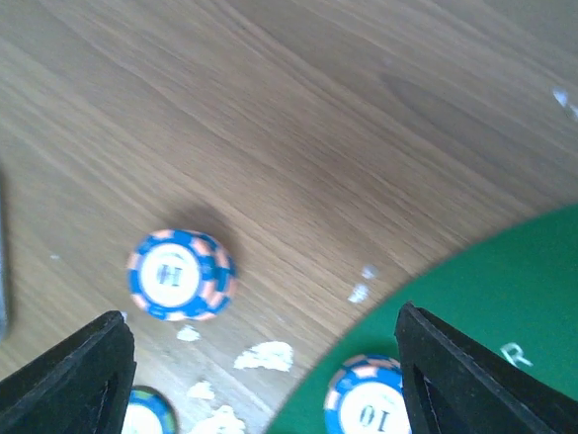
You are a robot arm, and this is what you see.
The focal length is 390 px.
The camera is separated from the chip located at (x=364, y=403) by 0.156 m.
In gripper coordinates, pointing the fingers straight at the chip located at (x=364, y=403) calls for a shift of 0.040 m right and 0.072 m down.
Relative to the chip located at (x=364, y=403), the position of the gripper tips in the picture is higher.
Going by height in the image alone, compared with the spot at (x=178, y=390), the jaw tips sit higher.
